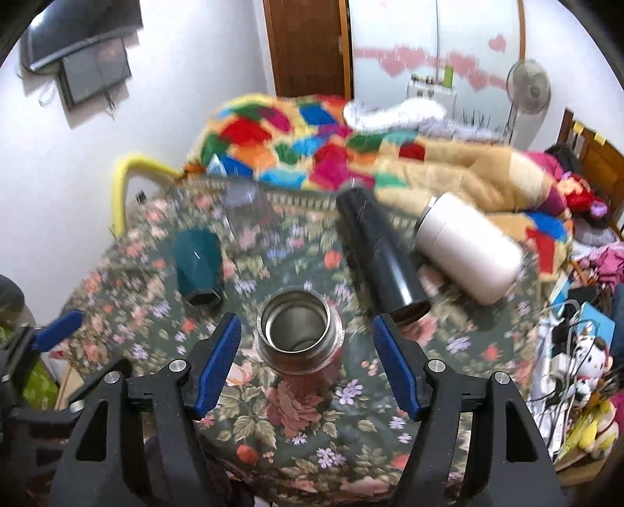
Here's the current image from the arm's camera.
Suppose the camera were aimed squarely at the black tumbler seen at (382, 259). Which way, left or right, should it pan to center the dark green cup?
left
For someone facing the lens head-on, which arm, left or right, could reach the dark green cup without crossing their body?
right
